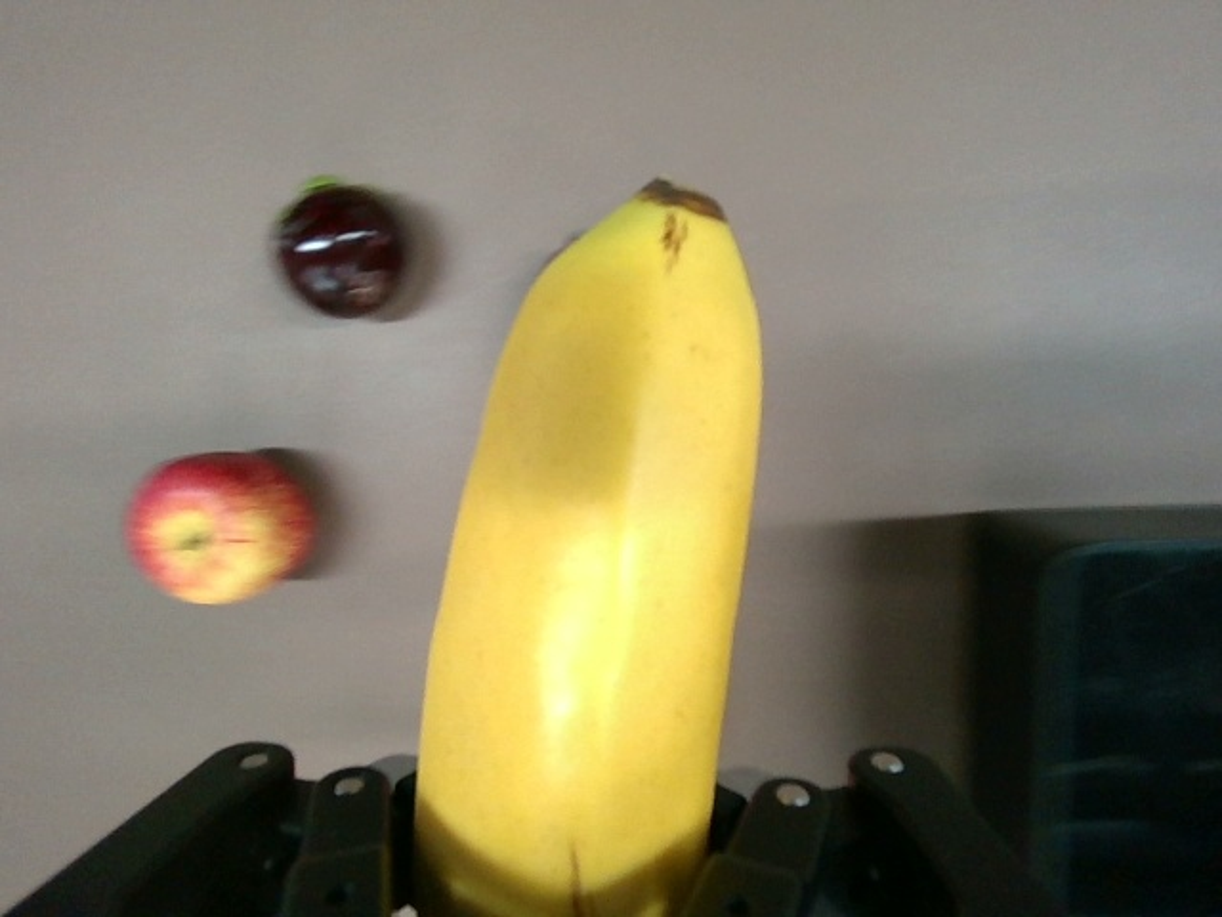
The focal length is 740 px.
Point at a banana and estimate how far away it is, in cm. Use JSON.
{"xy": [594, 572], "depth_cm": 9.3}
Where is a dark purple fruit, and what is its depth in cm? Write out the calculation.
Location: (340, 247)
Opposite edges: (282, 220), (399, 279)
Span in the image = √((399 − 282)² + (279 − 220)²) = 131 px
True span ≈ 5.6 cm
Distance from the camera = focal length × true span ÷ span in the image = 740 × 5.6 ÷ 131 = 31.6 cm
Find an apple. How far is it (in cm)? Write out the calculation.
Location: (214, 528)
Opposite edges: (221, 453), (221, 602)
Span in the image = 602 − 453 = 149 px
True span ≈ 6.9 cm
Distance from the camera = focal length × true span ÷ span in the image = 740 × 6.9 ÷ 149 = 34.3 cm
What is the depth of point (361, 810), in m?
0.104
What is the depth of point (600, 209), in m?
0.359
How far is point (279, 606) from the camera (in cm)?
40.3
